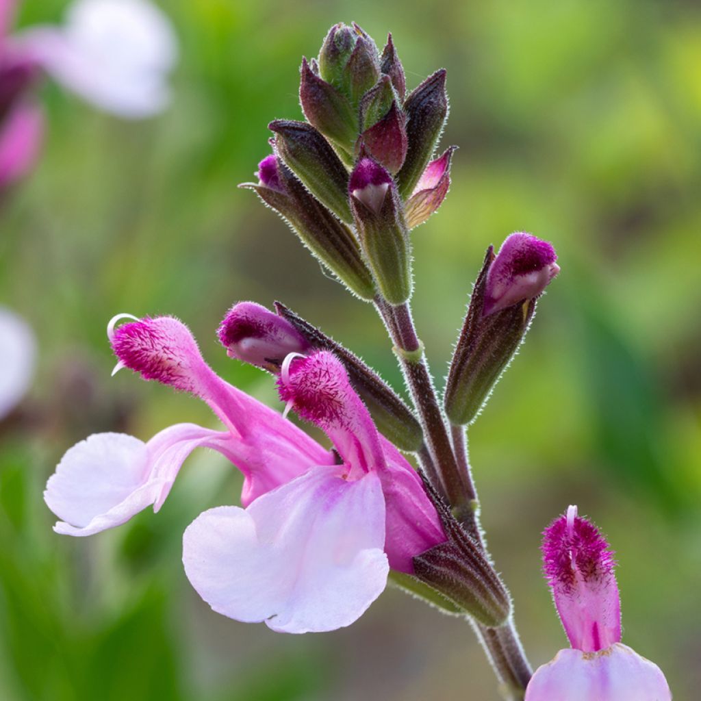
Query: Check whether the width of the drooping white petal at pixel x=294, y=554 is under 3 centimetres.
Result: yes
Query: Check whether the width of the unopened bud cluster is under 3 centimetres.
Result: yes
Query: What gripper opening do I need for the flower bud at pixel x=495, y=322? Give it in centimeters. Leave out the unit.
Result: 0.4
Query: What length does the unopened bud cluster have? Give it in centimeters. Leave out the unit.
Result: 1.9
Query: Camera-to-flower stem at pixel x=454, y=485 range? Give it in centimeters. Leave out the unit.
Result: 11.3
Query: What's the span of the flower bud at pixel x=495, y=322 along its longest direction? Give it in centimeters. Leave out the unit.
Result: 1.5
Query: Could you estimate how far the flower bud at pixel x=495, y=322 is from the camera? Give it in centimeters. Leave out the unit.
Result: 11.5
